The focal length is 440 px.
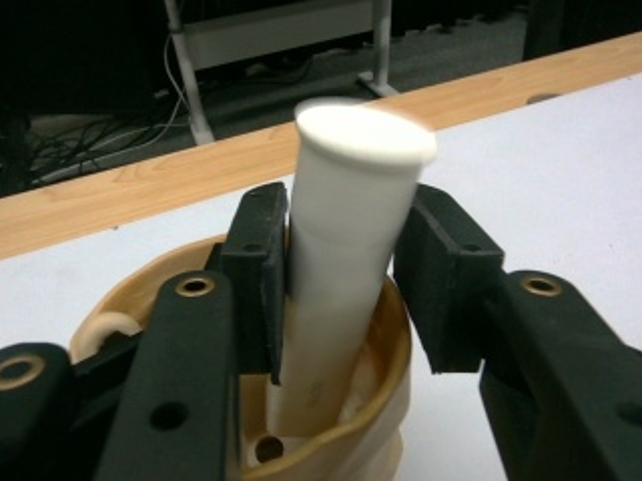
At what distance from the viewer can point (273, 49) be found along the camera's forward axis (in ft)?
5.194

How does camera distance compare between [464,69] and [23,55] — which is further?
[464,69]

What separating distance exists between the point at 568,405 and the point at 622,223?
0.226 m

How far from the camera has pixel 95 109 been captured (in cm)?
159.3

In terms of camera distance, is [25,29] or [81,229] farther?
[25,29]

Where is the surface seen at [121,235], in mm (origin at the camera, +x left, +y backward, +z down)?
(113, -244, -3)

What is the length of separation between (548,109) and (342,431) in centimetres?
32.4

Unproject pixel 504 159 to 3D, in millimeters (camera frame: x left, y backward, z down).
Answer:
(-116, -278, -52)

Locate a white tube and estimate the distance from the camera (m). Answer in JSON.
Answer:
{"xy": [348, 249], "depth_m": 0.079}

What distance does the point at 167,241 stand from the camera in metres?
0.238

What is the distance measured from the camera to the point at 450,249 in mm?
71

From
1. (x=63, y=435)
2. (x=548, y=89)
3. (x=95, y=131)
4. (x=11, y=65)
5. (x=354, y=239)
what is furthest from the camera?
(x=95, y=131)

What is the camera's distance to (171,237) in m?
0.240

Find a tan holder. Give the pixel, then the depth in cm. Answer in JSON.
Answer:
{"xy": [368, 421], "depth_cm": 7.5}

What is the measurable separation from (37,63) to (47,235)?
157.7 cm

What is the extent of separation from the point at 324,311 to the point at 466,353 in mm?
29

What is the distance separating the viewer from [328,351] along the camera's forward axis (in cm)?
9.7

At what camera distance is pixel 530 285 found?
0.069 meters

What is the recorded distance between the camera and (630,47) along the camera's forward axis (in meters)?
0.443
